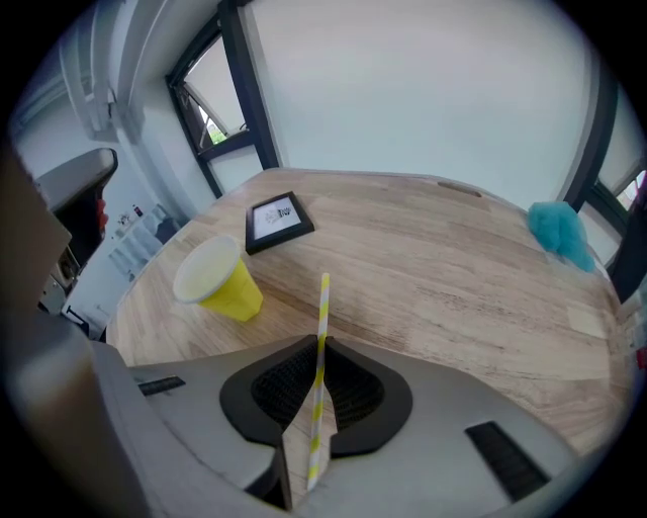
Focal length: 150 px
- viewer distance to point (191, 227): 338 mm
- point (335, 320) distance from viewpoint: 142 mm
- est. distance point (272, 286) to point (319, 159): 791 mm
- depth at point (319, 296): 160 mm
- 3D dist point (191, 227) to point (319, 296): 425 mm
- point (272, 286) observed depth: 178 mm
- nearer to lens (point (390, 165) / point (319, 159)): point (390, 165)
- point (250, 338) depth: 139 mm
